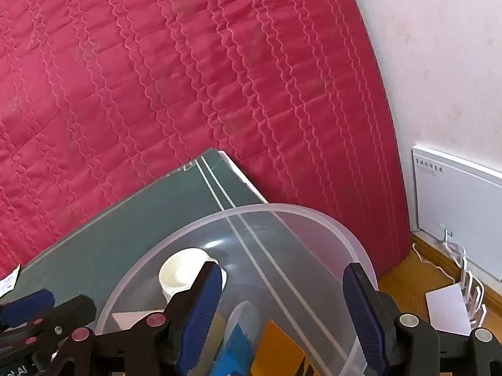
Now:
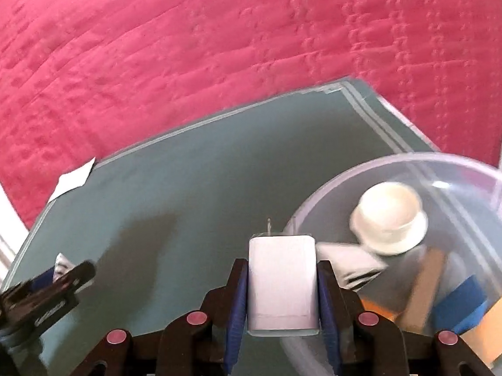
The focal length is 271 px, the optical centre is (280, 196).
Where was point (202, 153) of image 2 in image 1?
[88, 249]
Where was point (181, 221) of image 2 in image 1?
hidden
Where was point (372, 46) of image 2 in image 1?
[227, 113]
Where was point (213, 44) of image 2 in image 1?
[90, 147]
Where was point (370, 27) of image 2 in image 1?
[220, 95]
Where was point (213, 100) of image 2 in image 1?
[101, 198]
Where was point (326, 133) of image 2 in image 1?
[173, 212]
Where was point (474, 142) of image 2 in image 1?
[364, 169]
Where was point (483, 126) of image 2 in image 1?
[369, 150]
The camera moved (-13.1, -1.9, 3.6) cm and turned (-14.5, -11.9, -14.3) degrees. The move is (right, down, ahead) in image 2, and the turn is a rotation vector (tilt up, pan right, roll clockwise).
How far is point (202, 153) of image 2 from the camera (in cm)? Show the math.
Match in image 1: (88, 249)
Lens distortion: too large to triangulate
Estimated depth ≈ 41.6 cm
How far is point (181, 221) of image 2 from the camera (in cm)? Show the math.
Match in image 1: hidden, so can't triangulate
Estimated depth ≈ 30.0 cm
